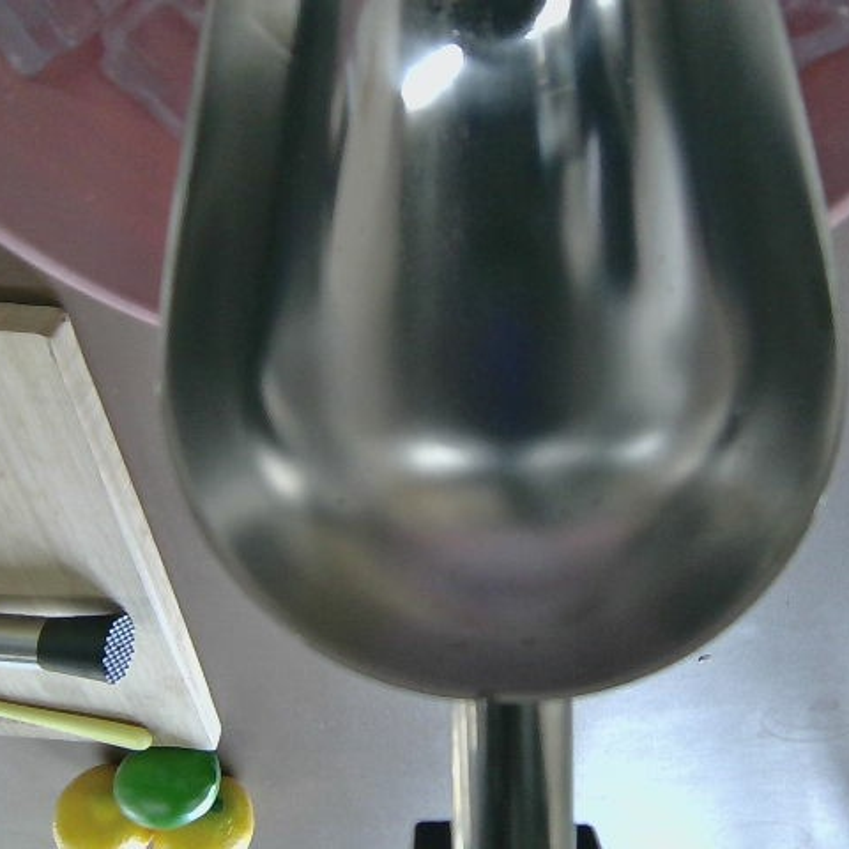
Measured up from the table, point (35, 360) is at 1.7 cm.
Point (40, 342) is 1.6 cm above the table.
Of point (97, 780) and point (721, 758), point (97, 780) is higher.
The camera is 22.1 cm above the table.
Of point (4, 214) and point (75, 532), point (75, 532) is lower.
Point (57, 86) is 6.8 cm above the table.
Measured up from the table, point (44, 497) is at 1.6 cm.
